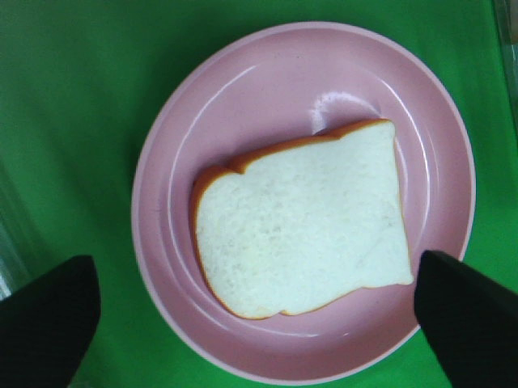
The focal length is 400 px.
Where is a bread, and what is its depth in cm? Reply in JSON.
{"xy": [297, 226], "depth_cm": 22.6}
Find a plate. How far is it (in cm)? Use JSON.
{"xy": [295, 80], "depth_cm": 23.1}
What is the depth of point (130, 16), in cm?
21.1
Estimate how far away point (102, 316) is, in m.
0.235
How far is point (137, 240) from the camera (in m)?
0.201
